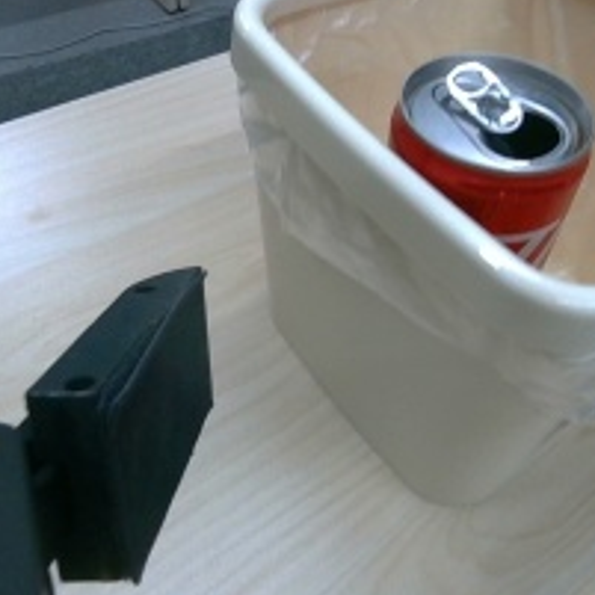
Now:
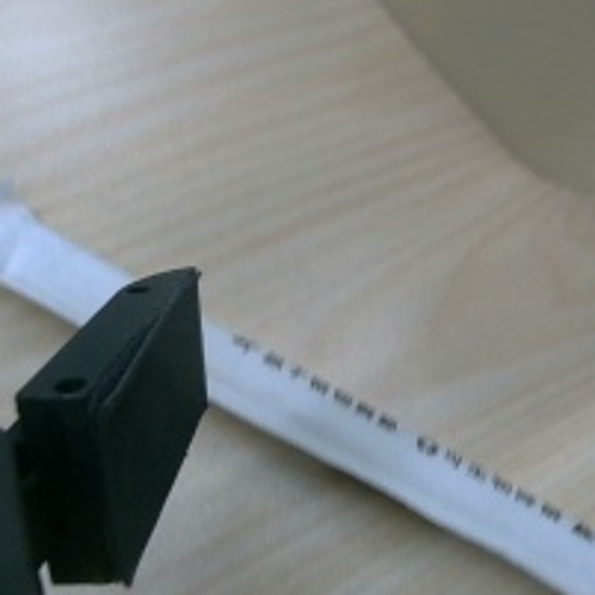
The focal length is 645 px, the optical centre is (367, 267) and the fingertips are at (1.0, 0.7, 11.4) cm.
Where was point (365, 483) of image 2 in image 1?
out of view
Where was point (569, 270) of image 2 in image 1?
[453, 586]
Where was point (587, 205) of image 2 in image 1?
[461, 522]
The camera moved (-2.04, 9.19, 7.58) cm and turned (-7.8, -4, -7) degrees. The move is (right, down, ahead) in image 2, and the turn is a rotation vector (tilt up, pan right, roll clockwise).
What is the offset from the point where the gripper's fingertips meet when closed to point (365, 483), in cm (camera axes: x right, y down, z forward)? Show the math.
In image 1: out of view, so can't triangulate
Depth: about 14.5 cm
Right of the camera = (x - centre x) * depth / focal length = (365 - 367) * 14.5 / 645 = 0.0 cm
Down from the camera = (y - centre y) * depth / focal length = (483 - 267) * 14.5 / 645 = 4.9 cm
From the fingertips = (right, down, depth) - fingertips = (0.0, 4.9, 14.5) - (1.0, 0.7, 11.4) = (-1.0, 4.2, 3.1) cm
Is that point where the fingertips would close? no
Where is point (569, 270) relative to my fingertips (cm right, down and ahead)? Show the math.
In image 1: (453, 586)
Lens distortion: small
Without the rotation = (453, 586) rotated by (7.8, 4, 7) degrees = (460, 496)
Parallax in y = 496 - 270 = 226 px
Pixels from centre = 496 - 267 = 229 px
Depth = (focal length * move down - pixels from centre * move ahead) / parallax = (645 * 9.19 - 229 * 7.58) / 226 = (5927.55 - 1735.82) / 226 = 4191.73 / 226 = 18.5 cm
Right of the camera = (x - centre x) * depth / focal length = (569 - 367) * 18.5 / 645 = 5.8 cm
Down from the camera = (y - centre y) * depth / focal length = (270 - 267) * 18.5 / 645 = 0.1 cm
From the fingertips = (right, down, depth) - fingertips = (5.8, 0.1, 18.5) - (1.0, 0.7, 11.4) = (4.8, -0.6, 7.1) cm
Is that point where the fingertips would close? no
